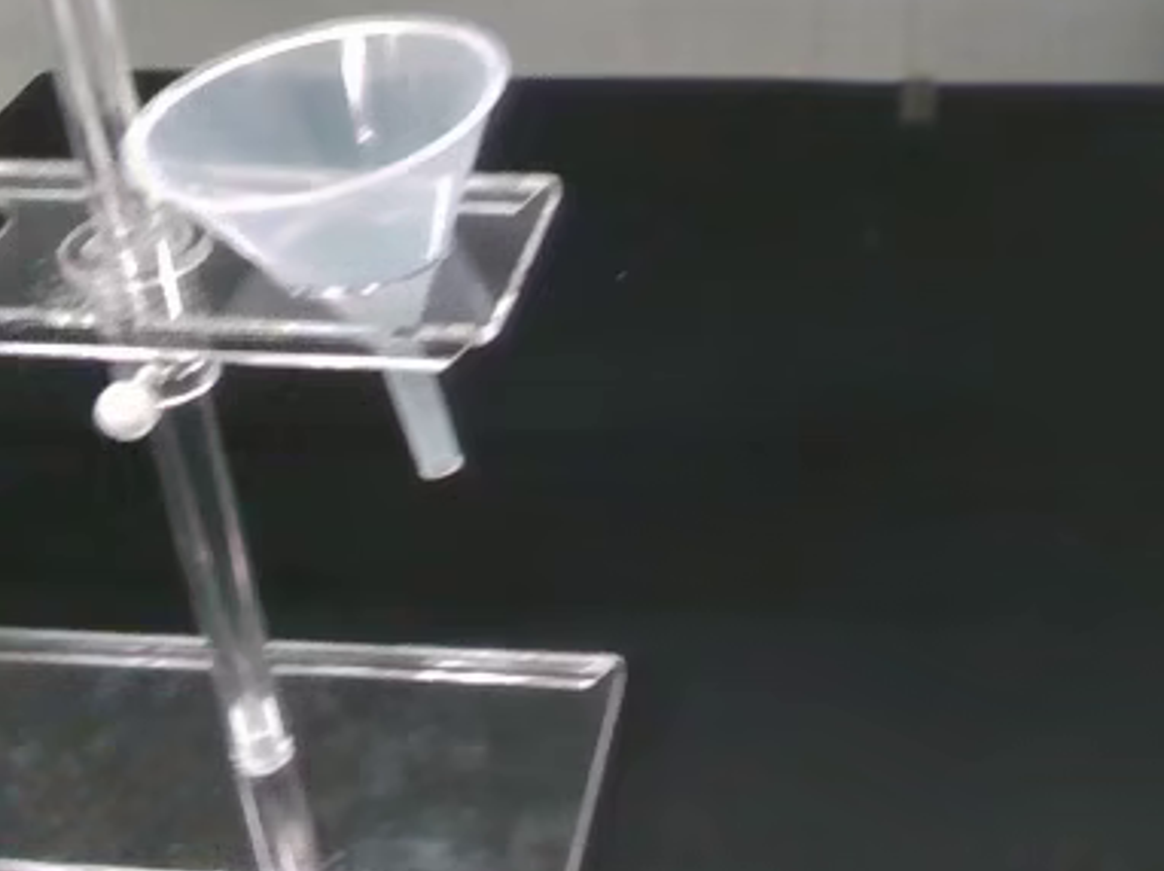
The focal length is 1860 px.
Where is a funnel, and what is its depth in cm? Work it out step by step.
Pixel: (333, 159)
Edges: (254, 263), (382, 20)
Size in the image = √((382 − 254)² + (263 − 20)²) = 275 px
Real size ≈ 6.9 cm
Distance = focal length × real size ÷ size in the image = 1860 × 6.9 ÷ 275 = 46.7 cm
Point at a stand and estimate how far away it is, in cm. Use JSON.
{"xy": [220, 762], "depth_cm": 55.4}
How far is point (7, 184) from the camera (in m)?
0.463
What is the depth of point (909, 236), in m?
0.822
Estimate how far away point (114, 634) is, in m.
0.610
